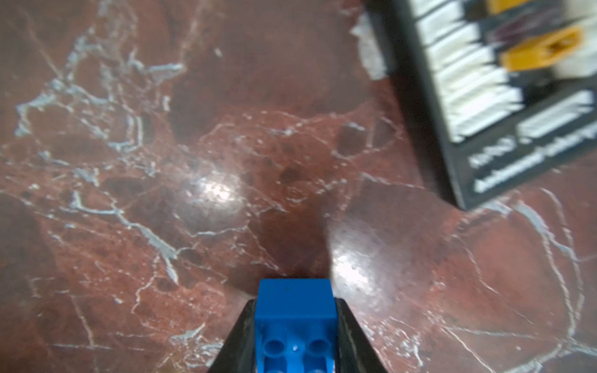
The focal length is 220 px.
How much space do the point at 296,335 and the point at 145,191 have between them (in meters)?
0.079

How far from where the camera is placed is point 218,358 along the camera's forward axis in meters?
0.063

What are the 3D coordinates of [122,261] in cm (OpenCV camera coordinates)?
(-7.9, 3.1, 9.5)

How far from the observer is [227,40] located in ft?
0.235

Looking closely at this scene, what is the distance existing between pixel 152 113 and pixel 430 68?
0.091 meters

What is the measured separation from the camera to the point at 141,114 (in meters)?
0.077

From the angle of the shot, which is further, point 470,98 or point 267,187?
point 267,187

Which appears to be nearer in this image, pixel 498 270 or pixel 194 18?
pixel 194 18

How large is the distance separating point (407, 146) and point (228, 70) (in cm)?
7.1

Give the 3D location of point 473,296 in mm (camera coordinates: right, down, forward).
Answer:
(88, 52, 111)

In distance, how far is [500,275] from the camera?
0.354ft

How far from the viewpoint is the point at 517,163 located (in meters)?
0.070

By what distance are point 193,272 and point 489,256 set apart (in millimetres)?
138

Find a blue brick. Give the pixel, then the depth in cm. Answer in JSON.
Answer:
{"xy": [296, 317], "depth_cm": 8.1}

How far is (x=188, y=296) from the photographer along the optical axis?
0.103m

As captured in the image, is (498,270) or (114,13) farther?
(498,270)

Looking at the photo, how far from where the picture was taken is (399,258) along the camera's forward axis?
4.01 inches

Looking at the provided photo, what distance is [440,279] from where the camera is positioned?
0.107 m
